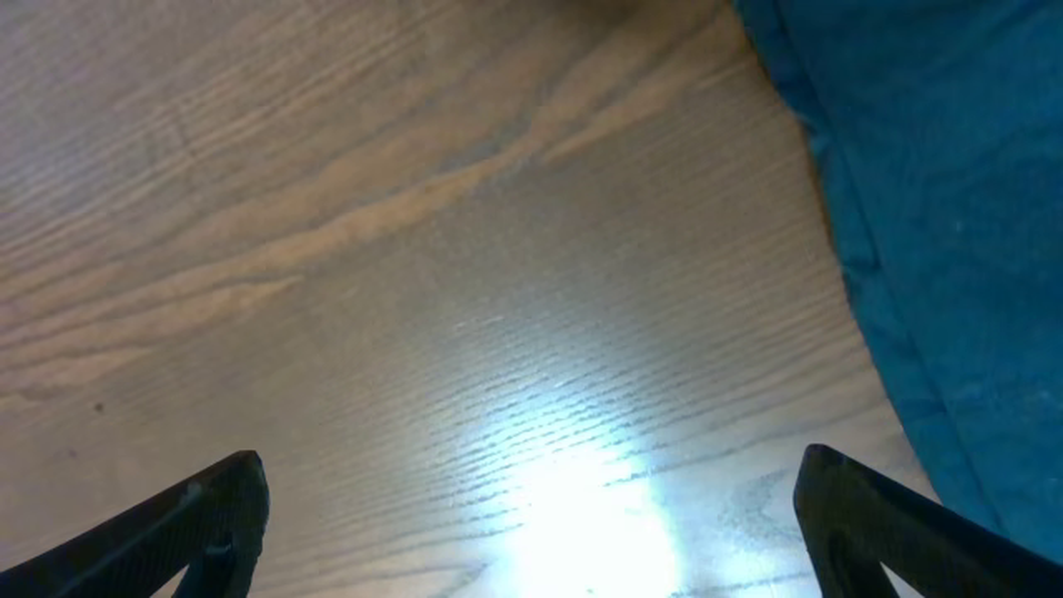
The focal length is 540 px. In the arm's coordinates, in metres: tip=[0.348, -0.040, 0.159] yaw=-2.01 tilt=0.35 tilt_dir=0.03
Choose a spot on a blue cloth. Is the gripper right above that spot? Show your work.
Blue cloth: pixel (917, 82)
Going straight down, the gripper lands at: (585, 328)
Error right in the image: about 0.132 m
Error up in the image: about 0.107 m
Image right, in the arm's axes = (cos(yaw), sin(yaw)) = (cos(-2.01), sin(-2.01)) = (-0.425, -0.905)
Image up, in the arm's axes = (-sin(yaw), cos(yaw)) = (0.905, -0.425)
Move = error right * image right + error up * image up = 0.132 * (-0.425, -0.905) + 0.107 * (0.905, -0.425) = (0.041, -0.165) m
New position = tip + move = (0.348, -0.040) + (0.041, -0.165) = (0.389, -0.205) m
Distance to move = sqrt(0.041^2 + (-0.165)^2) = 0.170 m
Lined up (within 0.02 m)? 0.170 >= 0.02, so no
